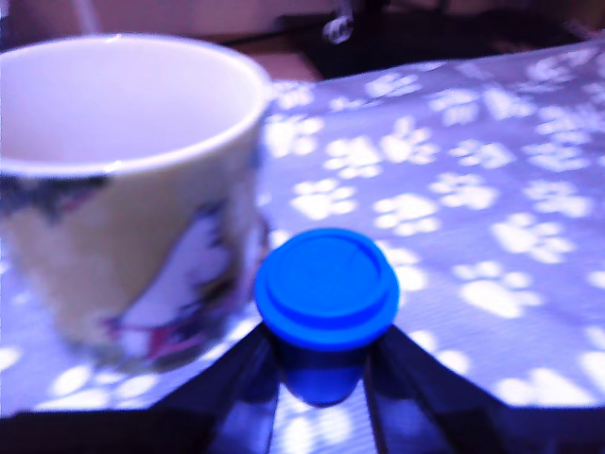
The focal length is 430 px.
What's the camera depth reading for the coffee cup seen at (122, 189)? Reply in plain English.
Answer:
The coffee cup seen at (122, 189) appears at a camera distance of 8.8 centimetres.
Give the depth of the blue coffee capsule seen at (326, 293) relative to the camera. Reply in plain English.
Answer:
The blue coffee capsule seen at (326, 293) is at a depth of 9.9 centimetres.
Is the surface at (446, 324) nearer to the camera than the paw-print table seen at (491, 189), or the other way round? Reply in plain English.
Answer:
Depth-wise, of the paw-print table seen at (491, 189) and the surface at (446, 324), the nearer is the surface at (446, 324).
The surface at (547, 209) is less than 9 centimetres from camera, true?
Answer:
No.
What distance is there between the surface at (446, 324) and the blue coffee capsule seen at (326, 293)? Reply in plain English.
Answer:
As the crow flies, the surface at (446, 324) to the blue coffee capsule seen at (326, 293) is 7.6 centimetres.
